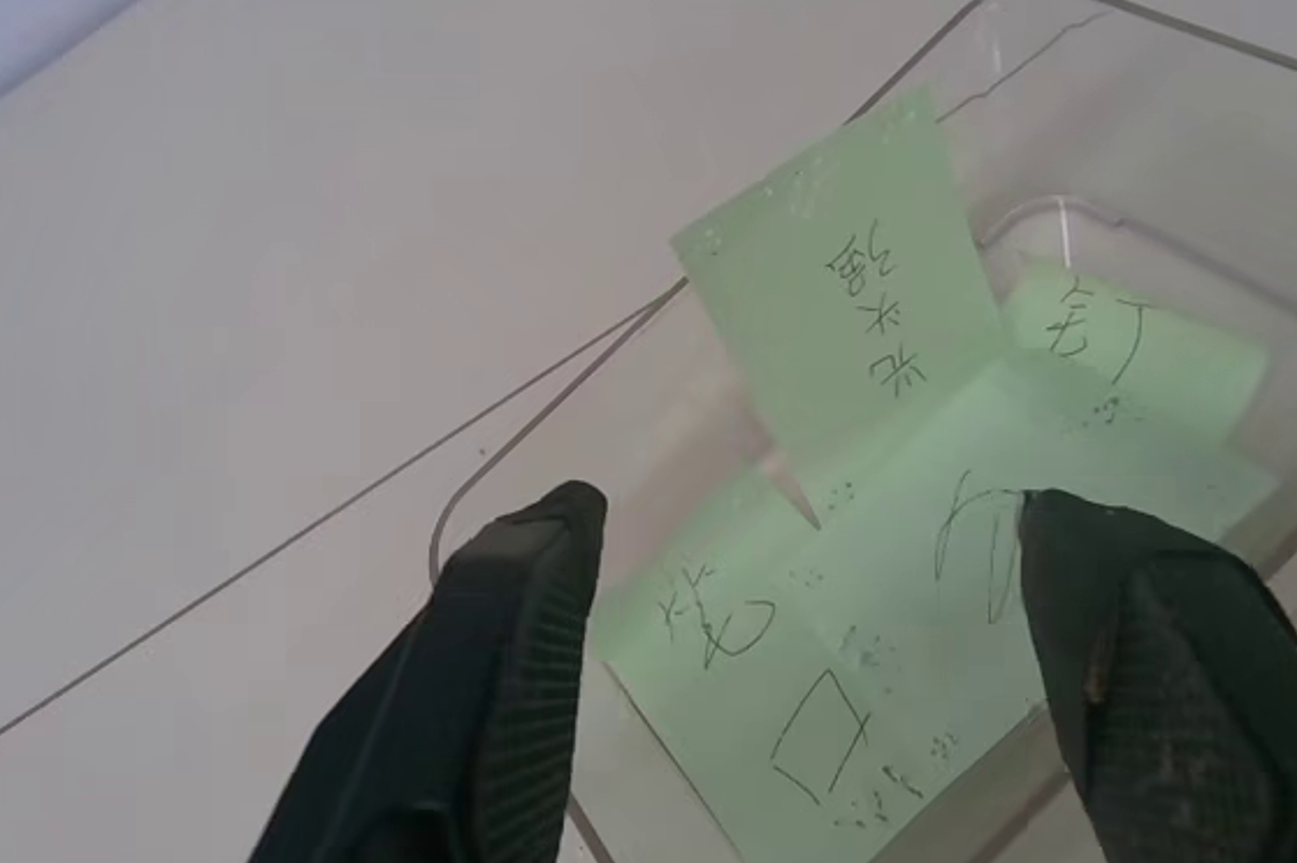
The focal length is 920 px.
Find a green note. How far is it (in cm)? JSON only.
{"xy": [1191, 370], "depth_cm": 18.0}
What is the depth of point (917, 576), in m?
0.177
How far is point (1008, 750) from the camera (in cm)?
16.0
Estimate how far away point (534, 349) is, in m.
0.260
